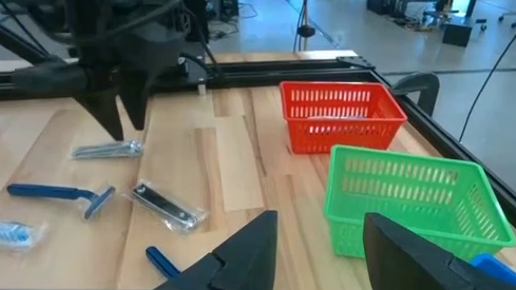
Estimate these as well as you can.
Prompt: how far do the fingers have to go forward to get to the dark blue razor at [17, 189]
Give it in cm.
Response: approximately 22.5 centimeters

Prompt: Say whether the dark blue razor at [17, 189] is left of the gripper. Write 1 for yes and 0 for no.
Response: 1

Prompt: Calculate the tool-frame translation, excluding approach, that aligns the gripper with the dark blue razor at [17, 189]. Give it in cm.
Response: left: 30.0 centimeters, down: 9.2 centimeters

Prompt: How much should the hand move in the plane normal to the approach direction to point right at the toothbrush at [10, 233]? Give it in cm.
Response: left: 25.9 centimeters, down: 10.4 centimeters

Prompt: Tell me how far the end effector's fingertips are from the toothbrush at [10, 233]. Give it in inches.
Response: approximately 12.7 inches

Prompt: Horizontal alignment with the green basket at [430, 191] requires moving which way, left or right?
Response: right

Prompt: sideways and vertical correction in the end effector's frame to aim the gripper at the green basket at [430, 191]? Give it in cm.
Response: right: 13.4 centimeters, down: 10.1 centimeters

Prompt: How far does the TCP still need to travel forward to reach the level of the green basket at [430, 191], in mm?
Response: approximately 242 millimeters

